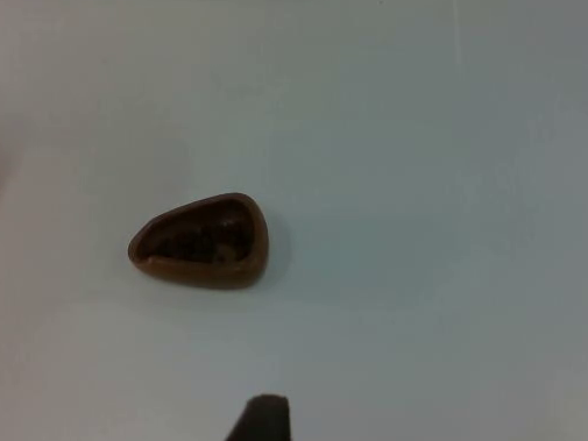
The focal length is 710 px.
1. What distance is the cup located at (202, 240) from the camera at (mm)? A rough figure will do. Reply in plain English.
I'd say 507 millimeters.
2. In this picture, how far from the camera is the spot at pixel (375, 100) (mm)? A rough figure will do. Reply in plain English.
Depth: 615 millimeters.
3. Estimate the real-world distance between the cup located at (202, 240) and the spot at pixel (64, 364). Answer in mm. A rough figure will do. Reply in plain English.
Roughly 124 millimeters in a straight line.
